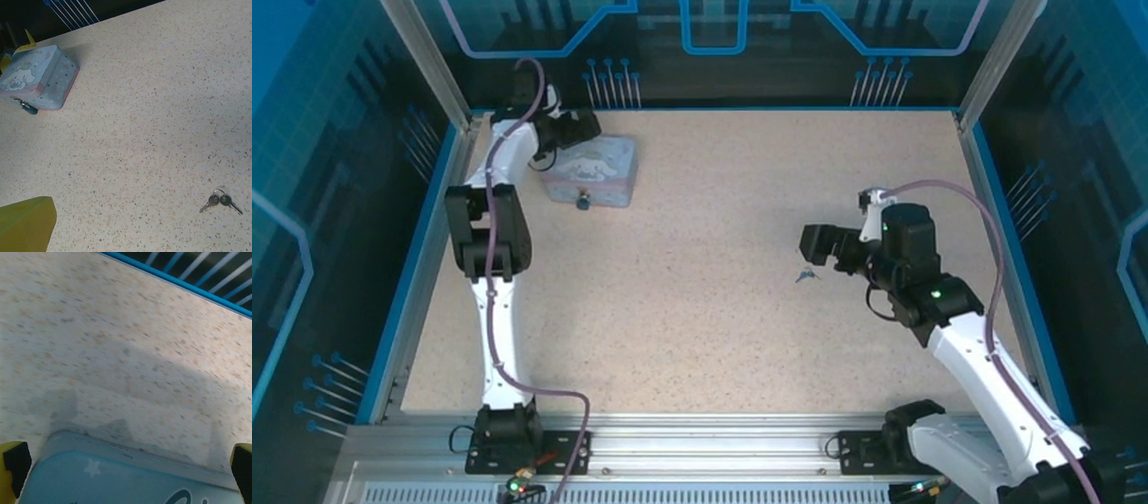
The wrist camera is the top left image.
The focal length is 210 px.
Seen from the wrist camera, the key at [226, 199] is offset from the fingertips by 8.4 cm to the right.
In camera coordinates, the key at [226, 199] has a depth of 26.0 cm.
